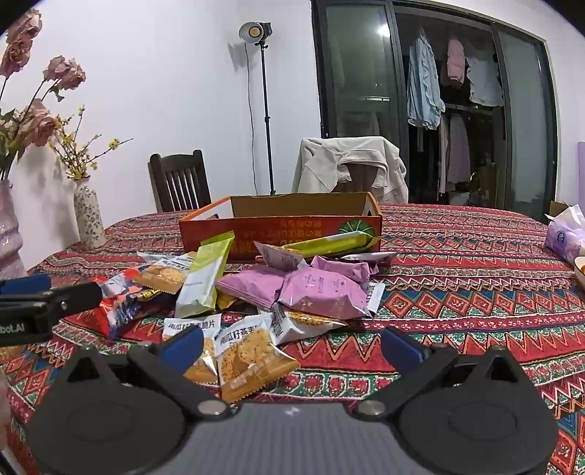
Which one is more in the foreground, the surface at <210, 110> or the surface at <463, 128>?
(a) the surface at <463, 128>
(b) the surface at <210, 110>
b
Please determine whether the surface at <94, 232> is closer to the camera than the surface at <479, 316>.
(a) Yes
(b) No
b
What is the distance between the camera and the surface at <378, 336>?
(a) 6.0 cm
(b) 9.4 cm
(c) 23.5 cm
(d) 14.9 cm
c
Estimate depth: the surface at <325, 194>.
(a) 213.3 cm
(b) 408.1 cm
(c) 111.5 cm
(d) 58.3 cm
d
More than 30 cm between the camera and the surface at <287, 333>?
(a) No
(b) Yes
a
How distant is the surface at <479, 316> from the surface at <378, 336>?
(a) 12.6 cm
(b) 6.0 cm
a
